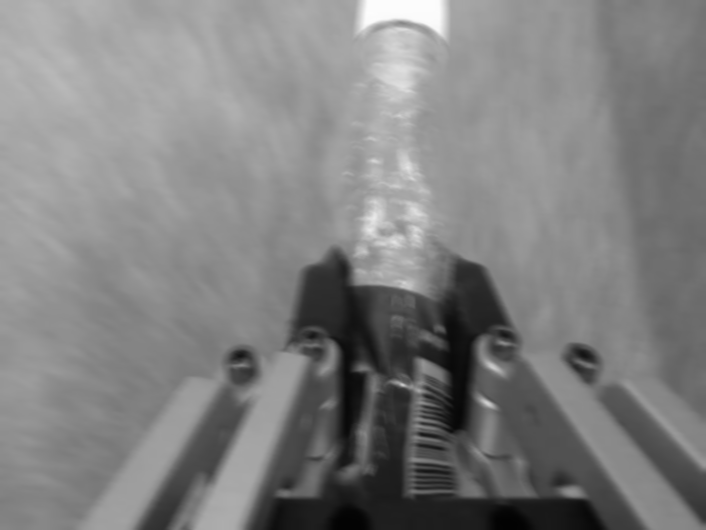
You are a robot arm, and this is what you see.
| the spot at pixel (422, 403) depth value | 9.7 centimetres. |
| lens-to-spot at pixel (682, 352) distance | 22.1 centimetres. |
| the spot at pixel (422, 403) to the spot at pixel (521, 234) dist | 16.7 centimetres. |
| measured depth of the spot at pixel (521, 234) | 23.1 centimetres. |
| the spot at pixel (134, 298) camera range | 20.1 centimetres. |
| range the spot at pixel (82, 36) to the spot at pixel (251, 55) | 11.0 centimetres. |
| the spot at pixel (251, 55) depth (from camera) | 24.2 centimetres. |
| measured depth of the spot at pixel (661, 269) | 23.2 centimetres. |
